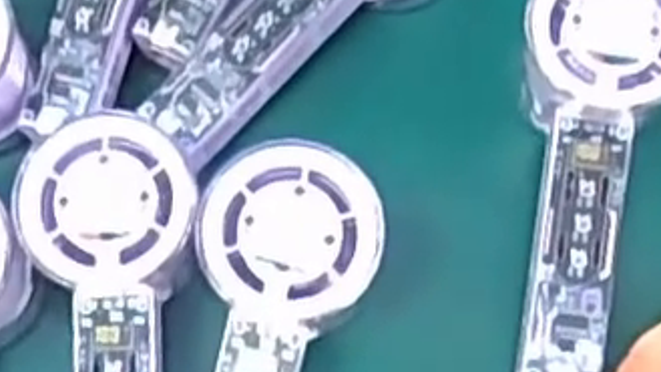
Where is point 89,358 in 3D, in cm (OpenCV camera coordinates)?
(-7.7, 5.5, 40.5)

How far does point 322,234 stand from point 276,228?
15 mm

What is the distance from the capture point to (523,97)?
48.2 cm

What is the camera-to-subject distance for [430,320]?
470 millimetres

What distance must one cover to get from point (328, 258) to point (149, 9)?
12.5 centimetres

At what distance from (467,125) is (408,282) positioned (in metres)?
0.06

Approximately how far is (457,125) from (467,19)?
0.04m

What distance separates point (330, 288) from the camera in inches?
15.76

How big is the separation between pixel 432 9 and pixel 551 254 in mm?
116

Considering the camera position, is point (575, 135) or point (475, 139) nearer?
point (575, 135)

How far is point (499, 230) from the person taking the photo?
476mm

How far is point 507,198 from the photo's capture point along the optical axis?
0.48 metres

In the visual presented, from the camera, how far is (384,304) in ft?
1.54

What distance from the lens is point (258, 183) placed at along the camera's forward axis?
40.6 cm

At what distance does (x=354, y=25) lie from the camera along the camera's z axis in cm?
48.8

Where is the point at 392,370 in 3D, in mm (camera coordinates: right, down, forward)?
(22, 67, 463)

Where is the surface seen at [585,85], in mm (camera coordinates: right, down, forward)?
(85, -34, 424)

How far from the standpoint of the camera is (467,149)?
18.99 inches

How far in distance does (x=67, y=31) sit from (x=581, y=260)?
0.19m

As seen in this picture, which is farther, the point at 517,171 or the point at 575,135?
the point at 517,171
